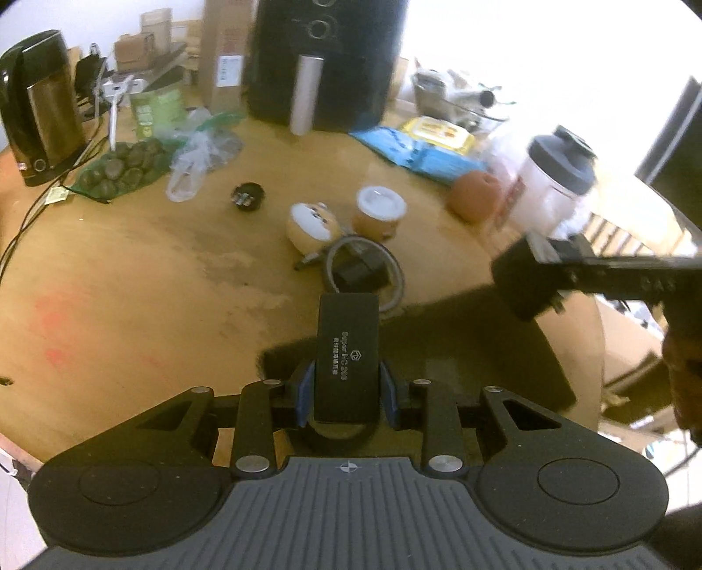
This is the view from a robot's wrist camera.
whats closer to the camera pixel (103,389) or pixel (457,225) Looking at pixel (103,389) and pixel (457,225), what sits nearer the lens is pixel (103,389).
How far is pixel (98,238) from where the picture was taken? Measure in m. In this image, the depth of pixel (98,238) is roughly 0.315 m.
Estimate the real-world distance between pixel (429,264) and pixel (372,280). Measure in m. Going straight from pixel (429,264) to pixel (372,280) covers 0.105 m.
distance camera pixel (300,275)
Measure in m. Along the camera's viewing axis, pixel (300,275) is 0.338 m out.
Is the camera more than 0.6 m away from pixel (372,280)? no
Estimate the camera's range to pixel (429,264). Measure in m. In camera coordinates, pixel (429,264) has a depth of 0.382 m.
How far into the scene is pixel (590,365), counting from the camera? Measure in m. From where the picture was taken, pixel (590,365) is about 0.342 m away.
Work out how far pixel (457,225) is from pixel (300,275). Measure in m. The straight-line distance between pixel (457,225) and pixel (300,275) is 0.239 m.
